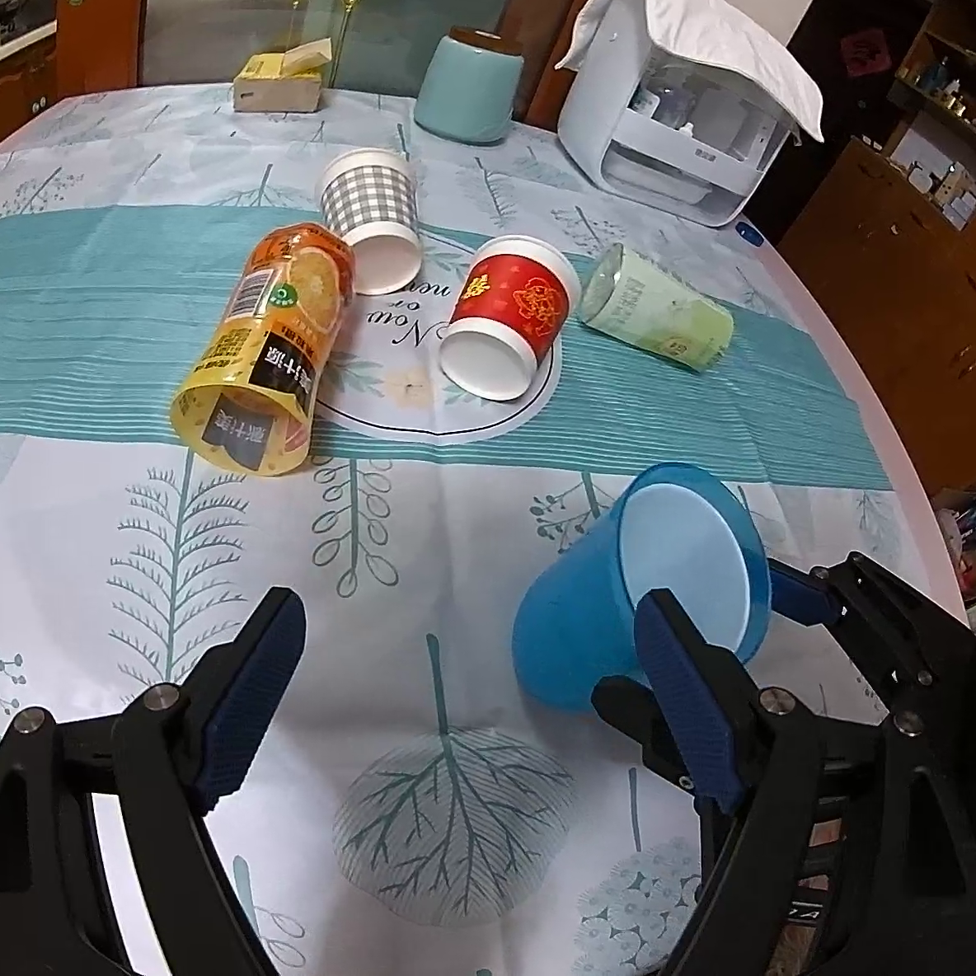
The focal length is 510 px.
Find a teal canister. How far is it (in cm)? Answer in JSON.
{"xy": [471, 86], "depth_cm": 44.4}
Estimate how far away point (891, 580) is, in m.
0.144
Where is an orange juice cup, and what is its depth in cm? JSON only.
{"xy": [269, 350], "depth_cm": 18.9}
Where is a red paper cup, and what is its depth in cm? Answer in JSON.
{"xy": [509, 317], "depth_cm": 24.8}
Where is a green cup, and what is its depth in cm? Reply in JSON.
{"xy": [657, 309], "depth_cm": 31.2}
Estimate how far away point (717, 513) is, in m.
0.161
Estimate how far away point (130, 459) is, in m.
0.204
